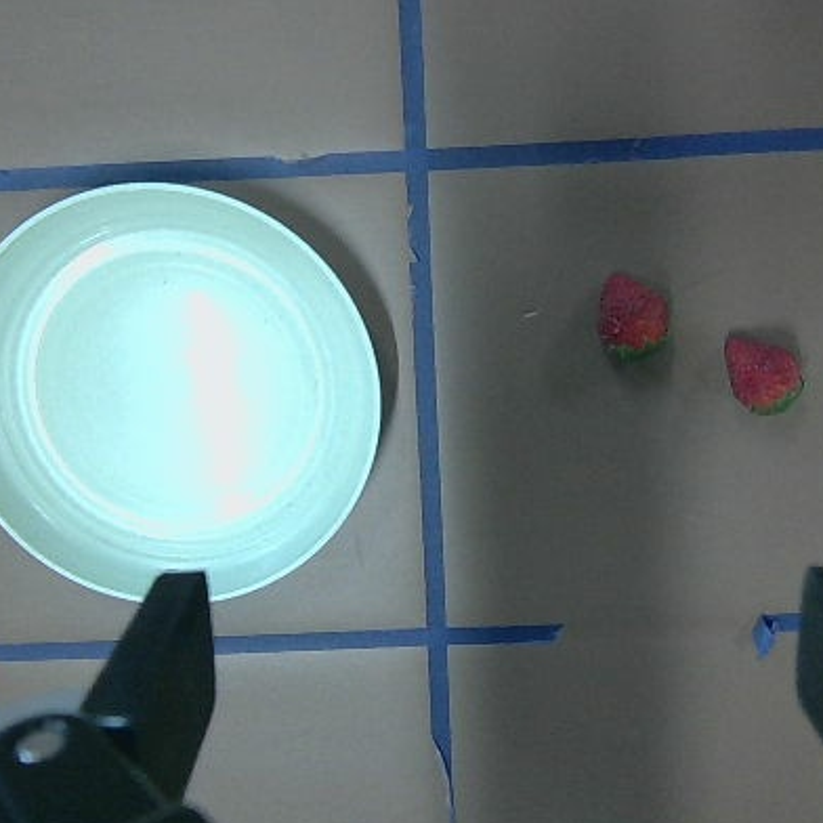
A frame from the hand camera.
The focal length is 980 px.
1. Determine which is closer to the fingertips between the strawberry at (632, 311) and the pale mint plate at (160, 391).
the strawberry
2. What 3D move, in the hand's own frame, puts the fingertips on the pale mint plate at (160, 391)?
0.146 m to the left / 0.038 m down / 0.298 m forward
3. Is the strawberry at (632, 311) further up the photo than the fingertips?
yes
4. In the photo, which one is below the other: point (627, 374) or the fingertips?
the fingertips
